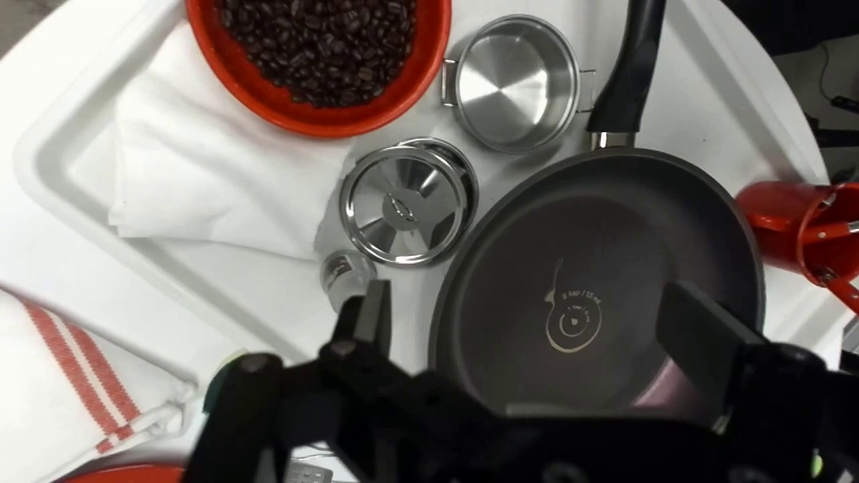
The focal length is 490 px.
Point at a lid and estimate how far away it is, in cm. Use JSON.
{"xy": [404, 196], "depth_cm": 38.7}
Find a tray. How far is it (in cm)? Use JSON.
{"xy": [249, 289], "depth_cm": 38.1}
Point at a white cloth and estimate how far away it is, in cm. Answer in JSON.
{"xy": [228, 180], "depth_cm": 32.4}
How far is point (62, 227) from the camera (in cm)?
33.9
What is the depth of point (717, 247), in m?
0.445
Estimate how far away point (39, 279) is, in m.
0.343
